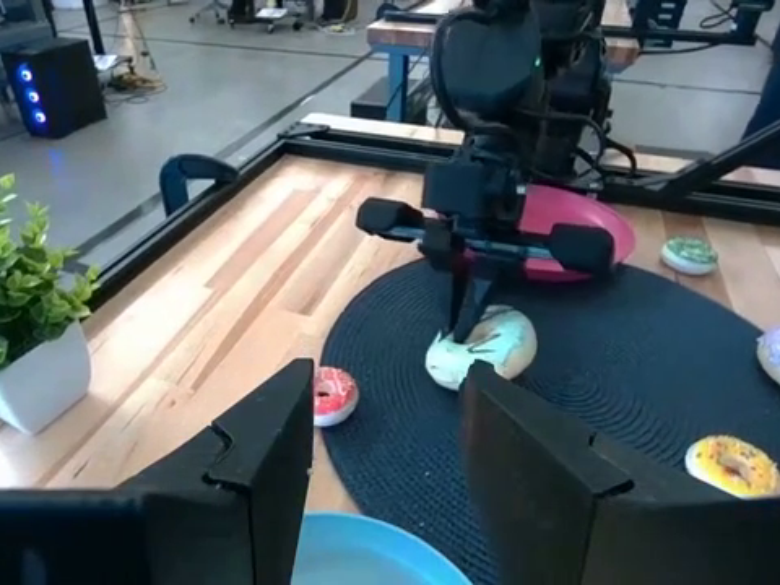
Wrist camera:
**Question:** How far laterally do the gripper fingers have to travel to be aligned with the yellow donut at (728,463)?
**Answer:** right: 22.9 cm

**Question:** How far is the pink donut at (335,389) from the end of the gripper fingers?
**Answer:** 28.3 cm

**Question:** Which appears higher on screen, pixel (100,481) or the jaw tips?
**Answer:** the jaw tips

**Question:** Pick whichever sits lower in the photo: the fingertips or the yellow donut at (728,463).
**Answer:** the yellow donut at (728,463)

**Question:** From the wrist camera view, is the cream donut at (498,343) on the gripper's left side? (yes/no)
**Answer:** no

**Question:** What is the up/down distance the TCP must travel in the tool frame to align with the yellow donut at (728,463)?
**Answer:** down: 15.5 cm

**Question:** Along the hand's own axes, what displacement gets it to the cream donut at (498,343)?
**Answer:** right: 10.2 cm, down: 11.3 cm, forward: 26.6 cm

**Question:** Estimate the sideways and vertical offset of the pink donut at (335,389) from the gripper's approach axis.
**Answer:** left: 2.0 cm, down: 14.0 cm

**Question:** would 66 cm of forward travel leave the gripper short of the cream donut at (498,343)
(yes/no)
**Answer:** no

